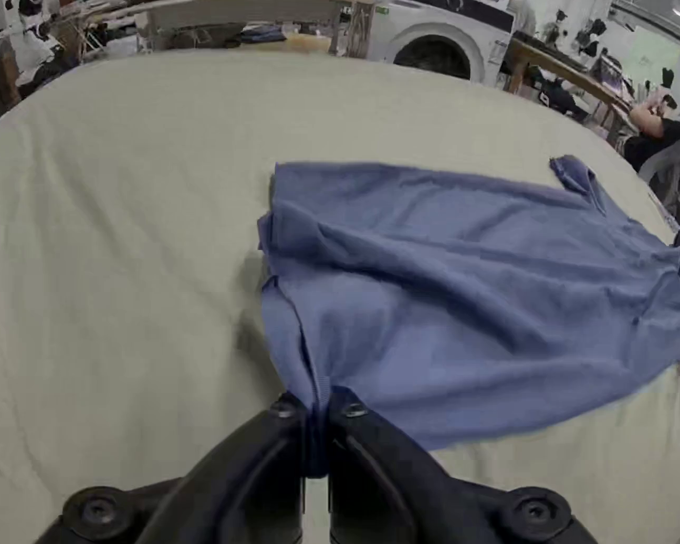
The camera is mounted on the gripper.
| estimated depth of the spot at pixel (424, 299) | 0.211 meters |
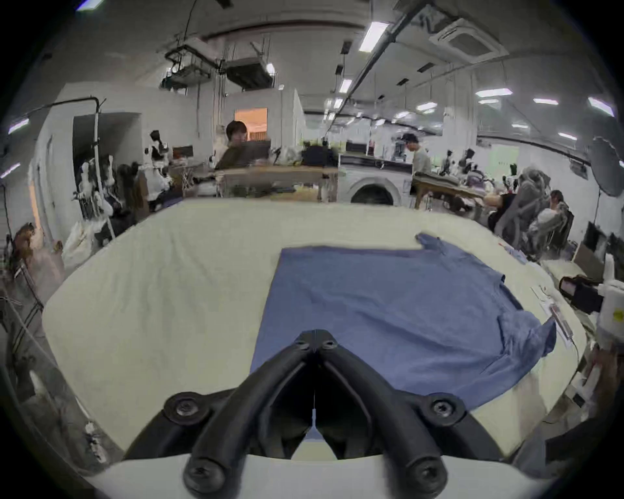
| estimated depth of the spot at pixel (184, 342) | 0.233 meters |
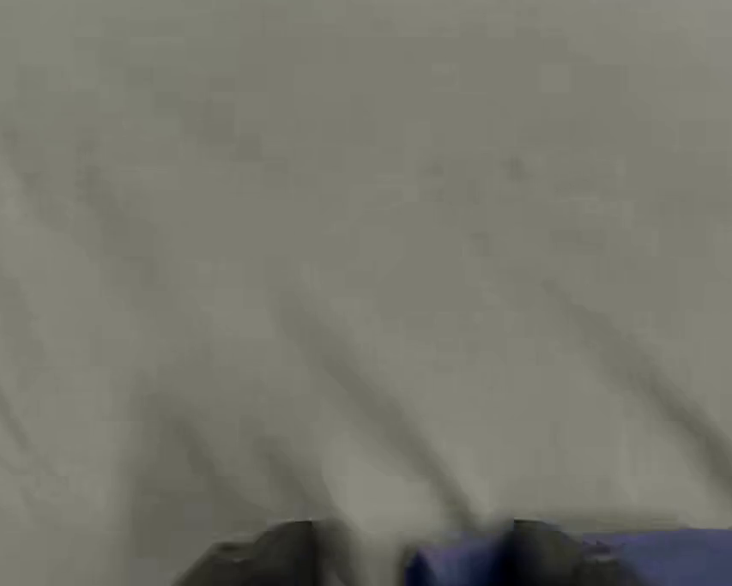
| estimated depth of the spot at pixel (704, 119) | 0.165 meters |
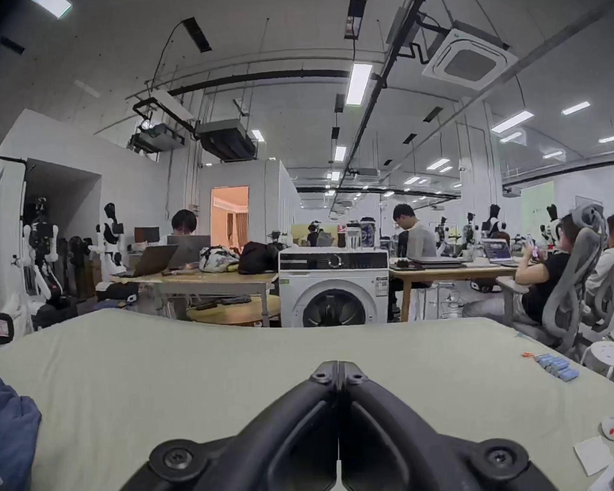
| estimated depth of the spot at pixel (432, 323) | 0.833 meters |
